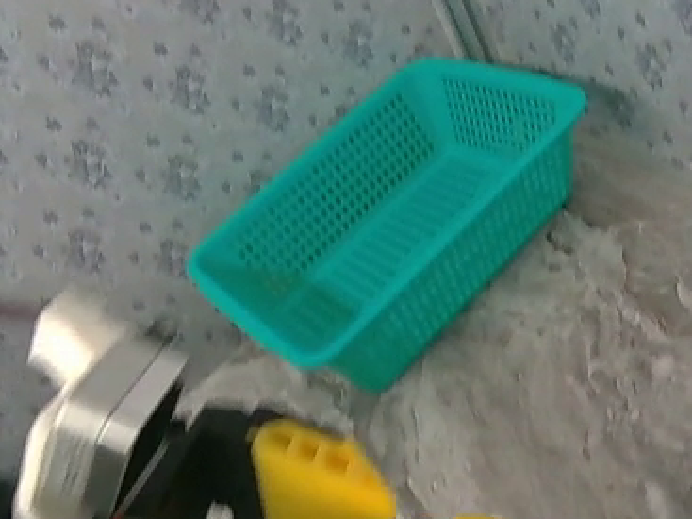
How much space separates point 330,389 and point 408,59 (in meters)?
0.381

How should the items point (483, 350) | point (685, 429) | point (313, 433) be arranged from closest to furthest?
point (313, 433) → point (685, 429) → point (483, 350)

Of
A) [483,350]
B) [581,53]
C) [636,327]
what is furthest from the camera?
[581,53]

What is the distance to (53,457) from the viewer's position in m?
0.231

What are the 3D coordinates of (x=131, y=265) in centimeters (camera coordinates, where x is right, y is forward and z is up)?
(-21.2, 77.1, -0.6)

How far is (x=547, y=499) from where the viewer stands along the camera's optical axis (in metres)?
0.504

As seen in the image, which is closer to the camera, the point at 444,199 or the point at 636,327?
the point at 636,327

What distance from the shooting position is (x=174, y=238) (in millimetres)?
781

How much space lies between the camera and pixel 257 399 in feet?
2.369

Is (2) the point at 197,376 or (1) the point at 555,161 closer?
(1) the point at 555,161

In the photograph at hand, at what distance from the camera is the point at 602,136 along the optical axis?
0.747 m

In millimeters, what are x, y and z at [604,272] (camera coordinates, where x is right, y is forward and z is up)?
(225, 620, -11)

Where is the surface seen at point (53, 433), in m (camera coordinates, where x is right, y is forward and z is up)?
(-0.085, 0.227, -0.051)

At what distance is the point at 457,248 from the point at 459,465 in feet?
0.572

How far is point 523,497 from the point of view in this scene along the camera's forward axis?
514 mm

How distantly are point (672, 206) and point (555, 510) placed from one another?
30.2 centimetres

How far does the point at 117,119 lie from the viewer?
711 mm

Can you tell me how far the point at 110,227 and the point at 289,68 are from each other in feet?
0.775

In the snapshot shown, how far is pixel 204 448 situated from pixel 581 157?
561mm

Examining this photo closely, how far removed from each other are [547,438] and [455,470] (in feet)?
0.249

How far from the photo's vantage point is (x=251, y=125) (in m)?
0.772

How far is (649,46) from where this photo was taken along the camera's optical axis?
24.19 inches

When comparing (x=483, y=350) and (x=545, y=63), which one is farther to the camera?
(x=545, y=63)
